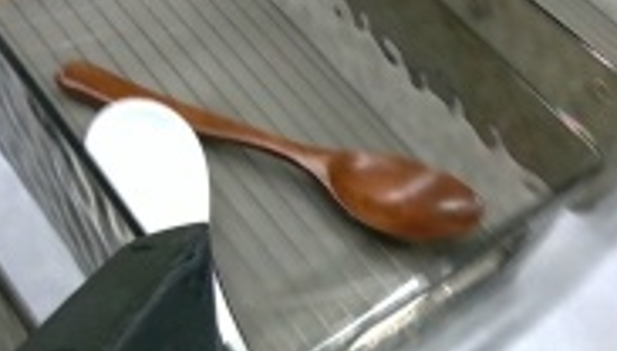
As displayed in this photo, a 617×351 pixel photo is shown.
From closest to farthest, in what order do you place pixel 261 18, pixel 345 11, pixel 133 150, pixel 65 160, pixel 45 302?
1. pixel 65 160
2. pixel 45 302
3. pixel 133 150
4. pixel 345 11
5. pixel 261 18

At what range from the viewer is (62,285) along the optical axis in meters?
0.269

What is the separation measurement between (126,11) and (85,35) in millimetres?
25

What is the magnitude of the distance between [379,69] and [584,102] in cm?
9.3

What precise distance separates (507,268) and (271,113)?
5.12 inches

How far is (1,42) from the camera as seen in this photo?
0.781 ft

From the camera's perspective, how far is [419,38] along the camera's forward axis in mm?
307

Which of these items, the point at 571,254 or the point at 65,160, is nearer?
the point at 65,160

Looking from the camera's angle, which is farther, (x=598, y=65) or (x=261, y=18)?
(x=261, y=18)

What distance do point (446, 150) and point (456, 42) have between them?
0.051m

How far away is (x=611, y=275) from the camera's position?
1.034 ft

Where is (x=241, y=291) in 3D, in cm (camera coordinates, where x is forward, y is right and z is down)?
(27.7, -2.4, 4.4)

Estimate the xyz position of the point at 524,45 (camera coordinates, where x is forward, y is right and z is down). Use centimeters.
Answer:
(30.9, 9.3, -5.6)

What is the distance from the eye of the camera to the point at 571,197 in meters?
0.245

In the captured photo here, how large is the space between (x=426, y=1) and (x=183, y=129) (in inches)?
4.29

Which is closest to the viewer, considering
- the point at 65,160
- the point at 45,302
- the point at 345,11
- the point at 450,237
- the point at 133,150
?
the point at 65,160

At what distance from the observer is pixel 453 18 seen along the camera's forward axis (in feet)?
0.939

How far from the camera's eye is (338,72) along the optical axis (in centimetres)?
36.3

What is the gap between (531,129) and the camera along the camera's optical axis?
0.272 meters

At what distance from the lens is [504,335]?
0.938 feet

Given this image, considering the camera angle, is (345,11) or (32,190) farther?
(345,11)

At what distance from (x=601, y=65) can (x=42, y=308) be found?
9.04 inches

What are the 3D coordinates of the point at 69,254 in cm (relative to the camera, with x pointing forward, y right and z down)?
(27.8, -8.5, 2.9)
